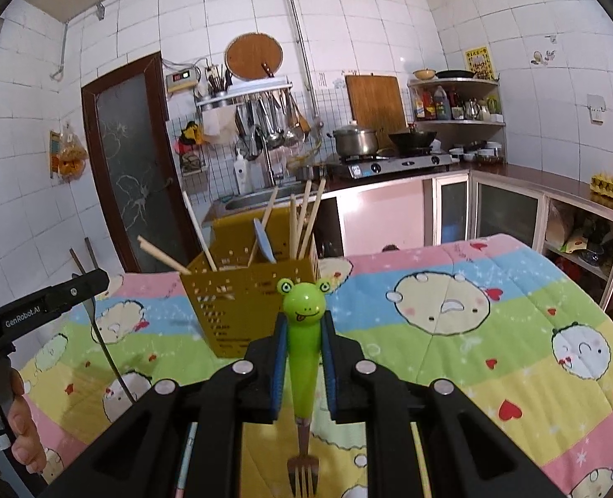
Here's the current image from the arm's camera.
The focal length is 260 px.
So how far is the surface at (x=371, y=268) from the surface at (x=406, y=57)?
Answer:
In the real scene, the surface at (x=371, y=268) and the surface at (x=406, y=57) are separated by 79.0 in, point to point.
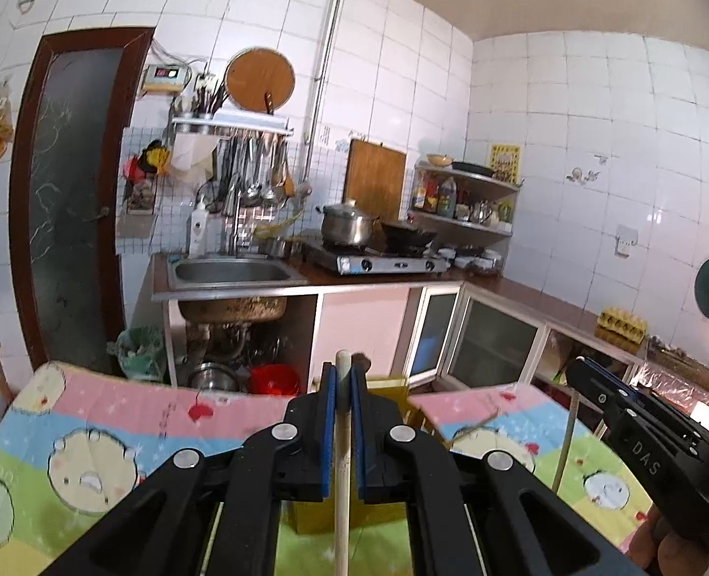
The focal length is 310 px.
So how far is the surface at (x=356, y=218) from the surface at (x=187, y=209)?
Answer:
In the real scene, the surface at (x=356, y=218) and the surface at (x=187, y=209) are separated by 31.2 in, point to point.
